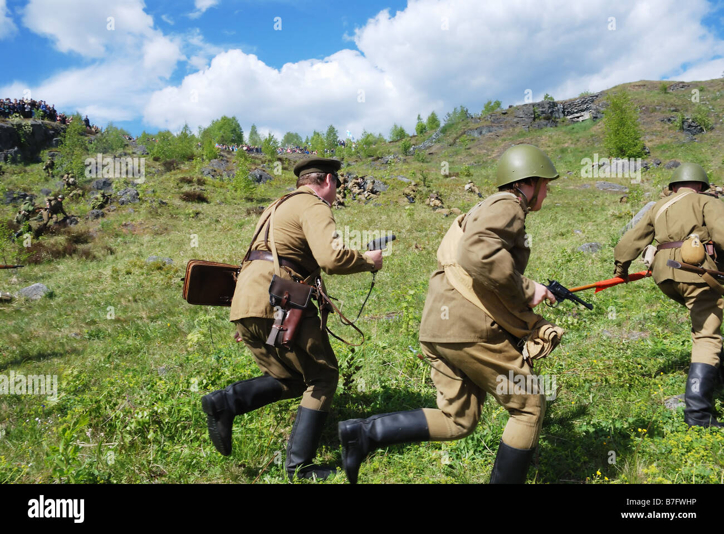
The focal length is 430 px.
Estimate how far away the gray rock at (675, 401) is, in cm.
409.4
